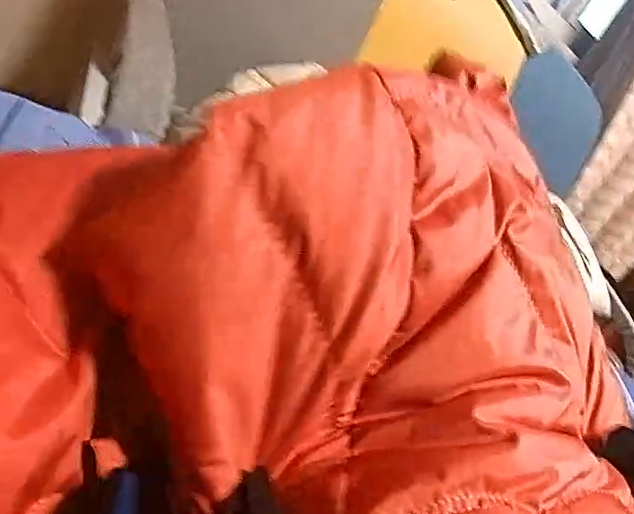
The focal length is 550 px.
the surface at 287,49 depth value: 100.5 centimetres
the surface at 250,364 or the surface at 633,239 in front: the surface at 250,364
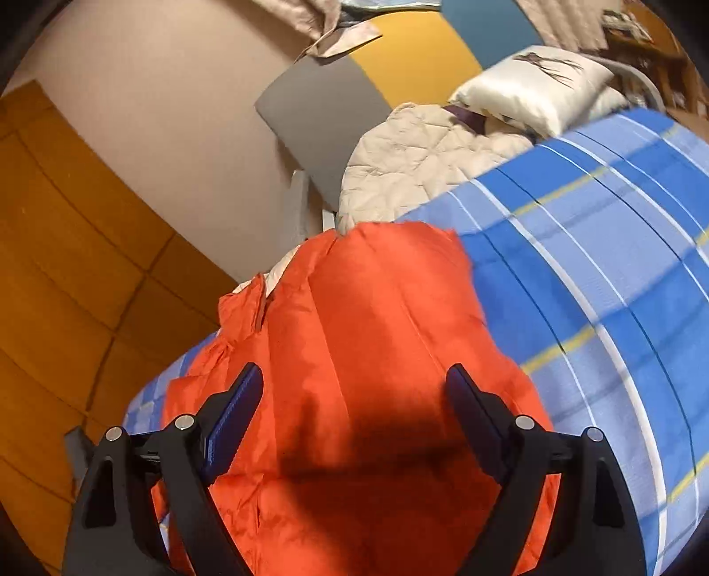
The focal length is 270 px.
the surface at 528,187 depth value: 27.4 centimetres
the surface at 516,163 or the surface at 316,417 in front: the surface at 316,417
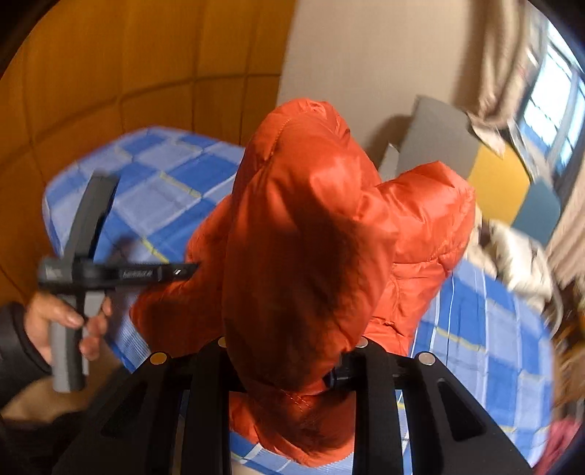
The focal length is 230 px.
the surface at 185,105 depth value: 86.0 centimetres
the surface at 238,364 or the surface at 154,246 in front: the surface at 238,364
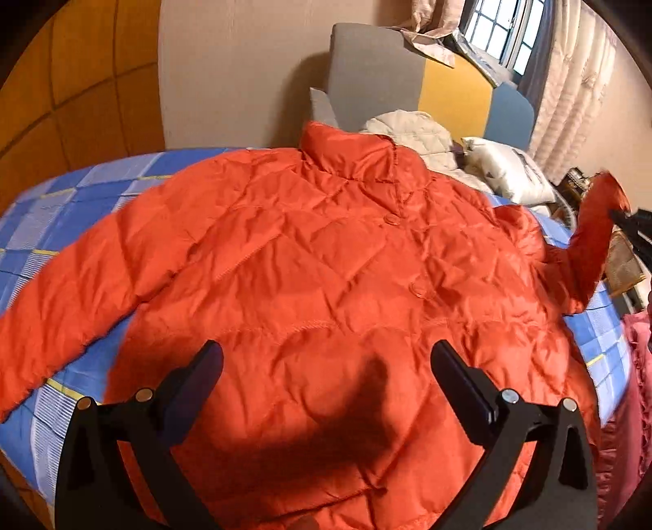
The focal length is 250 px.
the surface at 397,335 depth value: 16.3 centimetres
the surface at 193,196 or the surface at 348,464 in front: the surface at 348,464
